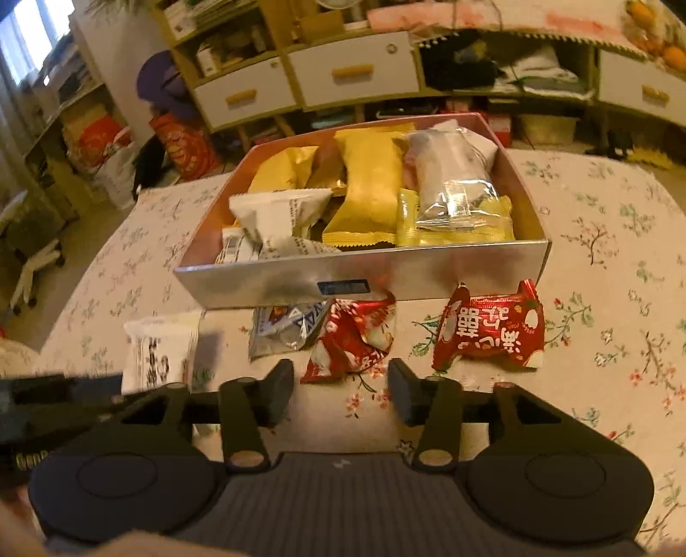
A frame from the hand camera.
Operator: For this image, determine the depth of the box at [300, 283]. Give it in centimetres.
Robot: 20.3 centimetres
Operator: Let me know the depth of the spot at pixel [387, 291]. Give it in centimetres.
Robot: 19.7 centimetres
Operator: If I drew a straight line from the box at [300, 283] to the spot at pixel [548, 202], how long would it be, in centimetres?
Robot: 22.0 centimetres
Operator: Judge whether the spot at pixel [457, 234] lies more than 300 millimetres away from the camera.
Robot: no
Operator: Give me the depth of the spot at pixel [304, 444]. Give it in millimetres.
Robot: 159 millimetres
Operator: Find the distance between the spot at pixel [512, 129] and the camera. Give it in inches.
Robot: 32.1 inches
